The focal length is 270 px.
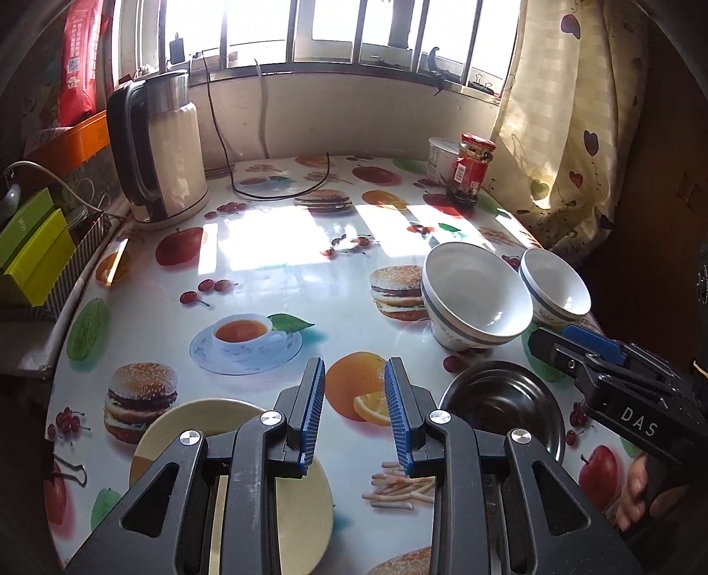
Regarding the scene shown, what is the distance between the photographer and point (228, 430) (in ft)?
0.527

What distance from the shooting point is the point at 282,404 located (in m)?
0.088

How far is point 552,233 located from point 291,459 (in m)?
0.735

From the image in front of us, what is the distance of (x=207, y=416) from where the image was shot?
161 millimetres

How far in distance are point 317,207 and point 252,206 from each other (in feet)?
0.339

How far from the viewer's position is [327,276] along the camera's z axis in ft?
0.999

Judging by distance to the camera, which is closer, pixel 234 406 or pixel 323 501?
pixel 323 501

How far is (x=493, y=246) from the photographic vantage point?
1.266 ft

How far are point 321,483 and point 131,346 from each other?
0.769 feet

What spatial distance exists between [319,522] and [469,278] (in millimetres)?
245

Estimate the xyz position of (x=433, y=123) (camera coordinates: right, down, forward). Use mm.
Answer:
(202, -427, 550)

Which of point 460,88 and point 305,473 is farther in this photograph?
point 460,88

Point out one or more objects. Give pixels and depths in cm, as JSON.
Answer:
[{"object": "glossy table", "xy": [275, 247], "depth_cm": 32.9}]

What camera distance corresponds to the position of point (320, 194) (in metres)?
0.430

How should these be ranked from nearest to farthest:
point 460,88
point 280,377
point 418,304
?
point 280,377 → point 418,304 → point 460,88

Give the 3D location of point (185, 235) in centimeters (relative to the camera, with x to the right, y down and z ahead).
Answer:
(-23.9, -8.7, 33.1)

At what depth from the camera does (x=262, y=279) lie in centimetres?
29.2

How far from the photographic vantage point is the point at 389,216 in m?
0.405
